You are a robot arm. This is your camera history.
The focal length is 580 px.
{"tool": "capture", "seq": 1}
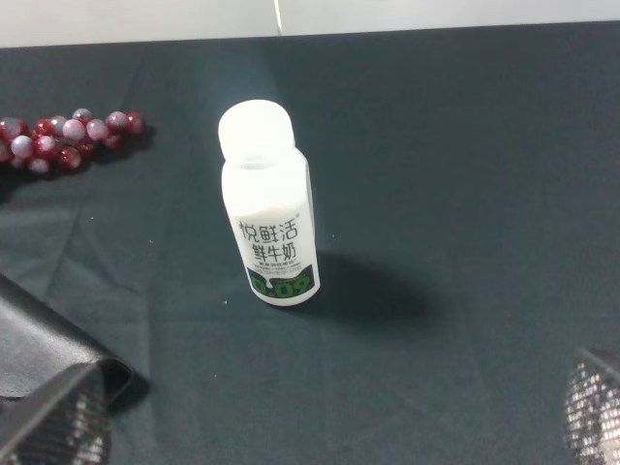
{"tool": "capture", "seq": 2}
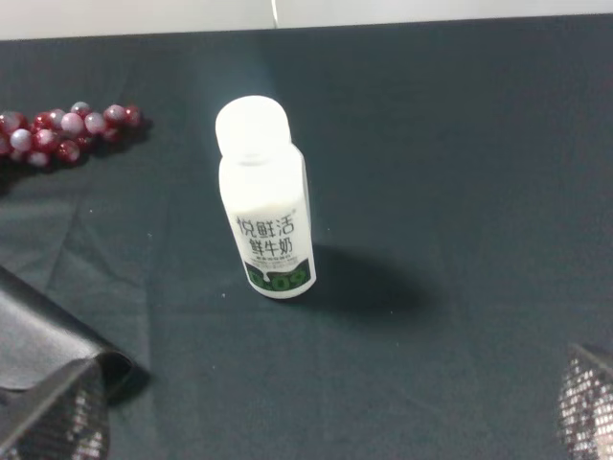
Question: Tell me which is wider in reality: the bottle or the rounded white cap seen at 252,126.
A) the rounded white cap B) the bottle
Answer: B

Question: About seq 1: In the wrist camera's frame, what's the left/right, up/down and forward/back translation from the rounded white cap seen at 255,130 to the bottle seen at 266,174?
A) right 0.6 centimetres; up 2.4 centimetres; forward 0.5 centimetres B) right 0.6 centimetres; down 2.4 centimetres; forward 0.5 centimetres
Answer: B

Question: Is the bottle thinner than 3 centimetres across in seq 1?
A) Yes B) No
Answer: B

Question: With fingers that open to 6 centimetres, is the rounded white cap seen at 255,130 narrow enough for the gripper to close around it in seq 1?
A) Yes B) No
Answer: A

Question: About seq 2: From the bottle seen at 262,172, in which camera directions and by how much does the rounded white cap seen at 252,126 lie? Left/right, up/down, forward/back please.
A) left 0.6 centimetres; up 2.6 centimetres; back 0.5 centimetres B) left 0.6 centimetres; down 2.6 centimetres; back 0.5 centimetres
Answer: A

